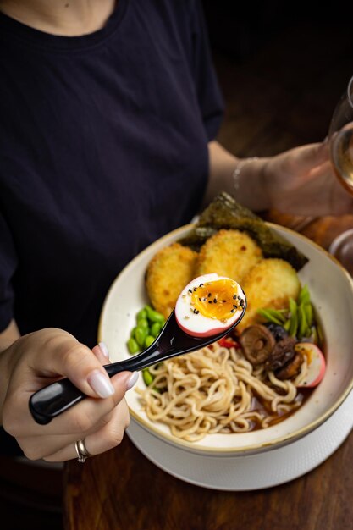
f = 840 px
- Depth ordering question: the breaded croquette seen at <169, 276> in front of the halved soft-boiled egg seen at <209, 305> relative to the camera?
- nope
- What's the z-distance of the black ceramic spoon seen at <143, 360> from the camera, in centimeters? A rough figure will do.
- The camera is separated from the black ceramic spoon seen at <143, 360> by 55 cm.
- Please report the distance between the lens and the spot at <297, 346>. Report lengths in centimeters. A rough figure will do.
- The spot at <297, 346> is at a depth of 69 cm.
- Tell me the distance from the viewpoint to the spot at <334, 339>. Report lengths in centimeters. A rough figure will do.
- In this image, the depth of the spot at <334, 339> is roughly 69 cm.
- depth from camera for the spot at <188, 396>
Report lengths in centimeters. A rough figure will do.
- From the viewpoint of this photo, the spot at <188, 396> is 68 cm away.
- What's the camera's distance to the spot at <73, 11>, in centimeters? A rough figure will do.
- The range from the camera to the spot at <73, 11> is 70 cm.
